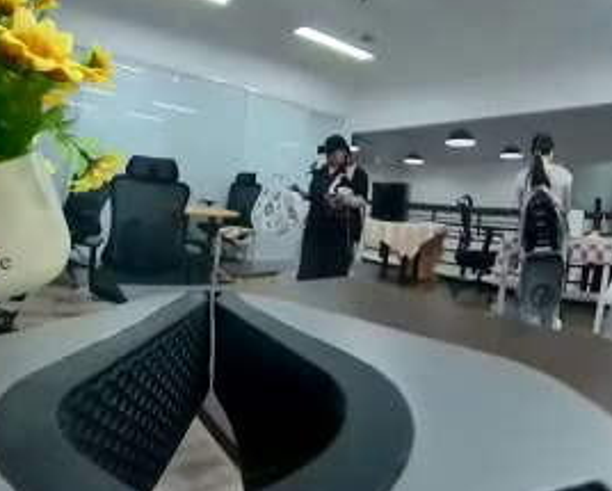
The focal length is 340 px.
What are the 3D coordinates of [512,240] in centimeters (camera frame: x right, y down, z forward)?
(196.6, 5.8, 328.9)

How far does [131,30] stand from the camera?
323.0cm

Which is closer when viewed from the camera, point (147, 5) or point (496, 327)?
point (496, 327)

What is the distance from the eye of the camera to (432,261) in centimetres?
469.7

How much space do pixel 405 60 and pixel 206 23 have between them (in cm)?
328.4

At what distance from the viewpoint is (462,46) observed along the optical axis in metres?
4.426

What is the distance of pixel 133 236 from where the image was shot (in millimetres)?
2064

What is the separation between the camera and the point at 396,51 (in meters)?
5.150

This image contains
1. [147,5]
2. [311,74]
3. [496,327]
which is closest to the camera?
[496,327]

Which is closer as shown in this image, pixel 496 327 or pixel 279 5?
pixel 496 327

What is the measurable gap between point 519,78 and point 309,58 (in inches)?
125.26

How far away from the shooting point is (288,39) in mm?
4775

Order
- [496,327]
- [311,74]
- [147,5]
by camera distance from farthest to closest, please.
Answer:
[311,74]
[147,5]
[496,327]

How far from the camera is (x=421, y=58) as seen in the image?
4.910 m

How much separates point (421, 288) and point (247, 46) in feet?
13.065

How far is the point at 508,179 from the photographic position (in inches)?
217.68

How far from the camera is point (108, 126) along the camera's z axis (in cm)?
340.0

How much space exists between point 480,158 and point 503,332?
5.765 m

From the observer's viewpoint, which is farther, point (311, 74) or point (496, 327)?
point (311, 74)

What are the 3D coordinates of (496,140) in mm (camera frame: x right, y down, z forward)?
(3270, -1540, 5512)

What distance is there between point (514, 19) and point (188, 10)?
451.1cm

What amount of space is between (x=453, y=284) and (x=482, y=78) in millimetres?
2788

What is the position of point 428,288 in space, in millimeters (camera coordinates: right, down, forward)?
(1439, 549, 4312)
